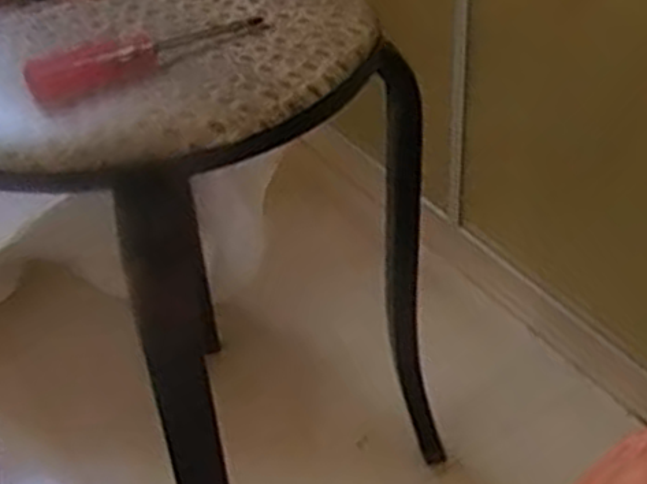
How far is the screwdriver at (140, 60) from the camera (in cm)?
52.8
